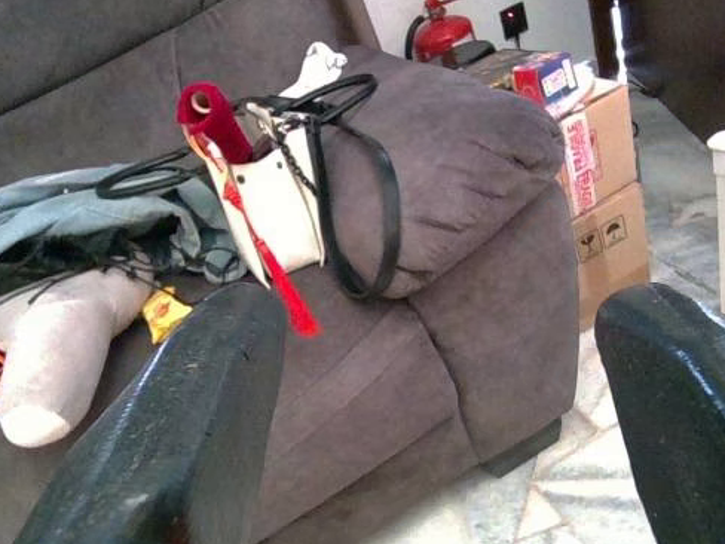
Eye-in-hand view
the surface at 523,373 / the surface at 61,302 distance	60.1 cm
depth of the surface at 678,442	7.2 cm
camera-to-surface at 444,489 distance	100.0 cm
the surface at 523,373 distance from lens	84.4 cm
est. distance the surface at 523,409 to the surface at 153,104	77.5 cm
